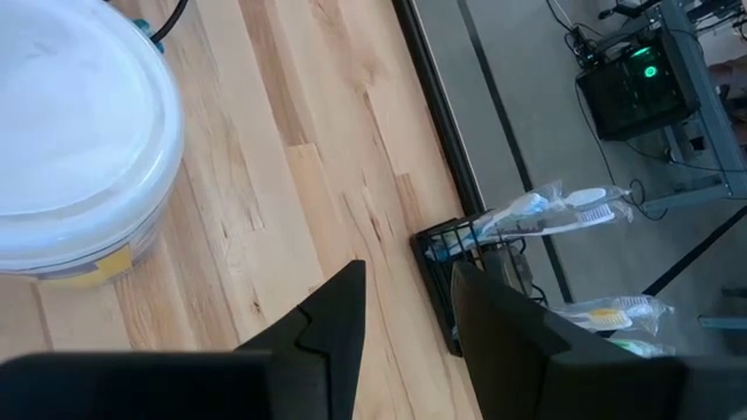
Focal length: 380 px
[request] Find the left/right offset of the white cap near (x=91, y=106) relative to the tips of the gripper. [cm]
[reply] left: 11.1
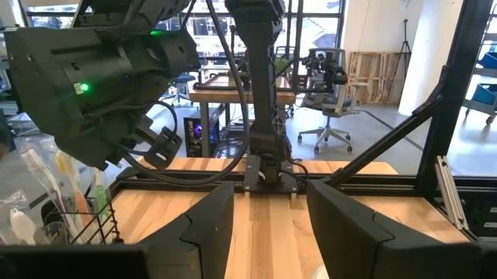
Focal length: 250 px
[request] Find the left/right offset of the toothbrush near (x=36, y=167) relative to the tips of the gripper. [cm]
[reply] left: 31.4
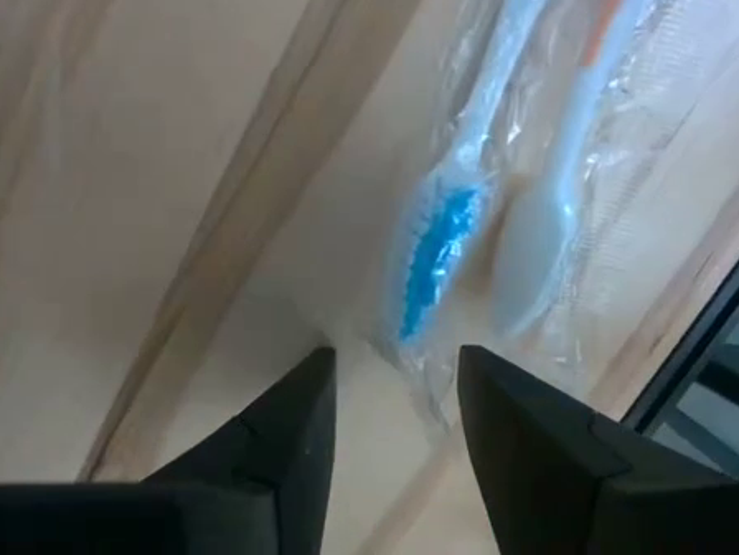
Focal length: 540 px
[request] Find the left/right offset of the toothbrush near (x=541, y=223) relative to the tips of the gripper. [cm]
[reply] right: 2.9
